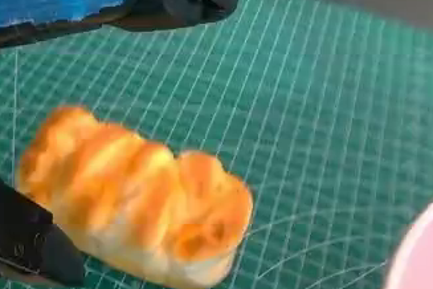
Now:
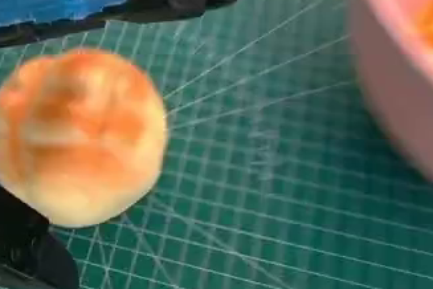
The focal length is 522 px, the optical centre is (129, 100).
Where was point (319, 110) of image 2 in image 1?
out of view
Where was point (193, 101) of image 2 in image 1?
out of view
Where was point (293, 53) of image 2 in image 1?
out of view
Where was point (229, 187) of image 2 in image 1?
out of view
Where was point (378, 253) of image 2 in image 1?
out of view
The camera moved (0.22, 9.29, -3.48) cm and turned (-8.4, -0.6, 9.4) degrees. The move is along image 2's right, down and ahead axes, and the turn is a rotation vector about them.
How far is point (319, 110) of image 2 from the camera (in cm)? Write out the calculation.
Match in image 1: out of view, so can't triangulate
Depth by eye ≈ 24.8 cm
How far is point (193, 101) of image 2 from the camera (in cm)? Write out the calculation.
Match in image 1: out of view, so can't triangulate
Depth by eye ≈ 25.5 cm
